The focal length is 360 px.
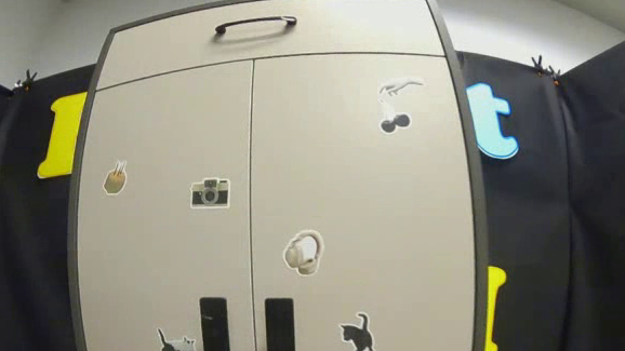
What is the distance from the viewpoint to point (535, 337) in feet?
2.403

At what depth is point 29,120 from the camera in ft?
2.783

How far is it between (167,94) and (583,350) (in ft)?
4.026

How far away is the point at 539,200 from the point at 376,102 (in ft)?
2.308

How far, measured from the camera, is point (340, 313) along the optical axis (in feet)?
1.303

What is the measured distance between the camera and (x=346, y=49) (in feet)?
1.691

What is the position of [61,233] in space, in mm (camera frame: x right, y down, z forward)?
(-684, 136, 754)

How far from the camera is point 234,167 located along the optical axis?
475mm

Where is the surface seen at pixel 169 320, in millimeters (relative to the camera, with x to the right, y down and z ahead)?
(-201, 218, 410)

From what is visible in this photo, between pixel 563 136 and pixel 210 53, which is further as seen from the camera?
pixel 563 136

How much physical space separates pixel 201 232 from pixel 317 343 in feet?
0.748

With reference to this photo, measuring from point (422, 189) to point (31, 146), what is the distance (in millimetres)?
1083

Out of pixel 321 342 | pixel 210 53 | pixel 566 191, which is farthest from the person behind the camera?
pixel 566 191

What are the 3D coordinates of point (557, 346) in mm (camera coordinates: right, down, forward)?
(751, 524, 728)

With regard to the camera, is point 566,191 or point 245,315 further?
point 566,191

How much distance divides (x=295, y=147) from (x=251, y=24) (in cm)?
28.2

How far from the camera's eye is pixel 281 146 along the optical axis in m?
0.468

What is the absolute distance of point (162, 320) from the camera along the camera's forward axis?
0.408 meters

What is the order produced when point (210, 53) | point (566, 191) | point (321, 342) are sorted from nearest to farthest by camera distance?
point (321, 342), point (210, 53), point (566, 191)

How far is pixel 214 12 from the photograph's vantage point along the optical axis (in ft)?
1.815

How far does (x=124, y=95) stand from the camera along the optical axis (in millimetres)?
487

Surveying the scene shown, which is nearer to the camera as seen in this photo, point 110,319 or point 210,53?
point 110,319

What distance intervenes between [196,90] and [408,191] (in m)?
0.359
